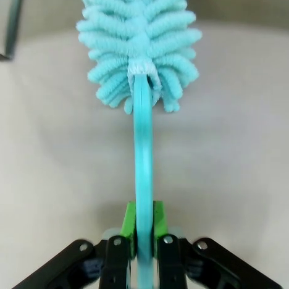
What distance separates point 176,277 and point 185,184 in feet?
0.381

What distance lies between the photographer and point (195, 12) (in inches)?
7.27

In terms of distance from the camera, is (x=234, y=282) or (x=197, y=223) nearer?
(x=234, y=282)

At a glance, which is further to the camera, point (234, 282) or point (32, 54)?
point (32, 54)

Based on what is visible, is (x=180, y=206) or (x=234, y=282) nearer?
(x=234, y=282)

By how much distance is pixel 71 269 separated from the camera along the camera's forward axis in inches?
3.37

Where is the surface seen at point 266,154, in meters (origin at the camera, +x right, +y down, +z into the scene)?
(0.114, 0.008, 0.187)

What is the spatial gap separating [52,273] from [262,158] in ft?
0.620

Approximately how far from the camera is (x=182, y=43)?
116mm

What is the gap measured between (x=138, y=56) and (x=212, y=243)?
0.340 feet

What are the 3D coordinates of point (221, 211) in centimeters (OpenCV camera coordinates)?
(7.2, 6.1, 19.0)

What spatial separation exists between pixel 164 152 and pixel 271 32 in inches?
6.62

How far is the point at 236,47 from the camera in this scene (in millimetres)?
185

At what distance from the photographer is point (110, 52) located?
0.390 ft

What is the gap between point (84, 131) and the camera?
19.0 centimetres

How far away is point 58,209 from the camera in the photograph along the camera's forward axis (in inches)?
7.62

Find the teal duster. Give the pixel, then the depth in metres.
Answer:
(141,52), 0.114 metres

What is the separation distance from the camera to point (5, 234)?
7.74 inches
